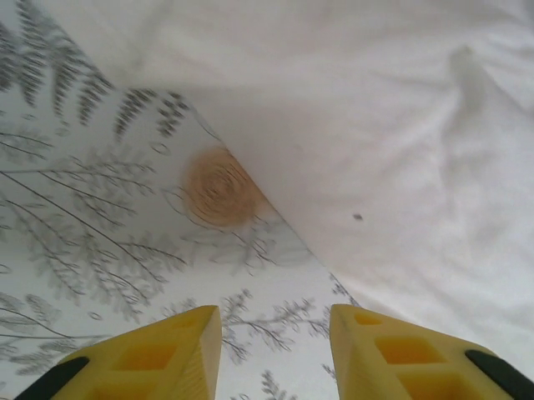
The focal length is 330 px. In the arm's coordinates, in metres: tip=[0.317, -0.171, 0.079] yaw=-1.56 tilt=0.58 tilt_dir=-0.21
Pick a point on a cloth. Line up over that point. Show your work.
Cloth: pixel (377, 117)
Spot straight below the gripper: (256, 286)
Gap right in the picture ≈ 0.066 m
Gap up in the picture ≈ 0.086 m
Picture right, in the arm's axes = (cos(yaw), sin(yaw)) = (cos(-1.56), sin(-1.56)) = (0.011, -1.000)
Picture up, in the arm's axes = (-sin(yaw), cos(yaw)) = (1.000, 0.011)
Move = gap right × picture right + gap up × picture up = 0.066 × (0.011, -1.000) + 0.086 × (1.000, 0.011) = (0.087, -0.065) m
Goal = tip + move = (0.317, -0.171) + (0.087, -0.065) = (0.404, -0.236) m
Distance to move = √(0.087² + (-0.065)²) = 0.109 m
Lined up before the move (within 0.02 m)? 0.109 ≥ 0.02, so no
